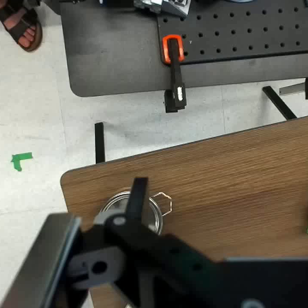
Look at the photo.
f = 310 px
Check whether the distance from the camera to the black bench at pixel [114, 56] is below 200 millimeters.
1) Yes 2) No
Answer:
2
Give me the range from the camera to pixel [197, 121].
1) 758 millimeters 2) 1220 millimeters 3) 471 millimeters
Answer:
2
Could you tell me how far apart the black bench at pixel [114, 56] and pixel [286, 48] really are?
1) 273 millimeters 2) 636 millimeters 3) 417 millimeters
Answer:
1
How far does pixel [195, 58] sit from pixel [262, 111]?
1) 400 millimeters 2) 813 millimeters 3) 1653 millimeters 4) 197 millimeters
Answer:
2
Along the viewing direction, how far away is pixel [277, 75]?
1) 497 millimeters 2) 810 millimeters 3) 305 millimeters 4) 1321 millimeters
Answer:
1
Say how far pixel [277, 75] is from pixel [197, 121].
1) 1168 millimeters 2) 724 millimeters
Answer:
2
Camera-to-pixel [286, 48] range?
1) 290 millimeters 2) 174 millimeters 3) 104 millimeters 4) 483 millimeters
Answer:
4
What depth does the camera see pixel [195, 58] at?
1) 315 millimeters 2) 484 millimeters
Answer:
2
